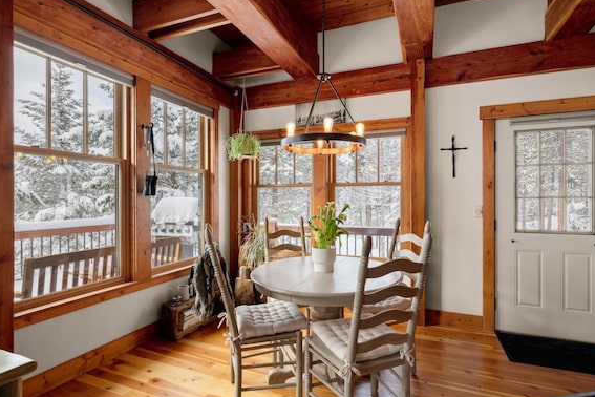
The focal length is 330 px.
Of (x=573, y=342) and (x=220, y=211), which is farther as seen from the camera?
(x=220, y=211)

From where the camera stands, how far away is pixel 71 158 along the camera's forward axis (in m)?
2.47

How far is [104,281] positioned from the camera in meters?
2.72

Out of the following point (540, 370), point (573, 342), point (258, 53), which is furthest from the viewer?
point (258, 53)

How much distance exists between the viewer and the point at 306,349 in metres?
1.94

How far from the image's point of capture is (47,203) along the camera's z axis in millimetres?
2337

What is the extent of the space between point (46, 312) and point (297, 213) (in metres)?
2.51

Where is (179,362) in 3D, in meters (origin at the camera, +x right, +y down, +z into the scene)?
(-0.93, 1.30, 2.62)

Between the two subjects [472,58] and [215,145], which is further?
[215,145]

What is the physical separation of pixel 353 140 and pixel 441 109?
1.79 meters

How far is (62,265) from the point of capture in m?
2.43

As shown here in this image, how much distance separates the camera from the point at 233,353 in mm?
2022

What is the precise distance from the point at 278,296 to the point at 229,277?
2.35m

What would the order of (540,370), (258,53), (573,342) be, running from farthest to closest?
(258,53) > (573,342) > (540,370)

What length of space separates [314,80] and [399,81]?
0.96 metres

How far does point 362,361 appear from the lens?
67.1 inches

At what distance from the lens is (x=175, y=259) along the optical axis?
3440mm

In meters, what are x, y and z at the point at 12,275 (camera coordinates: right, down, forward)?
(-1.65, 0.44, 1.94)

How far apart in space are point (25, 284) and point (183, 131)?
1.93 meters

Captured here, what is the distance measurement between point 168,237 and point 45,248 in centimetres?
111

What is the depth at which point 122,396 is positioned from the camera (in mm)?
2191

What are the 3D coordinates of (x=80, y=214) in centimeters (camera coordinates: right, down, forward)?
(-166, 12, 255)
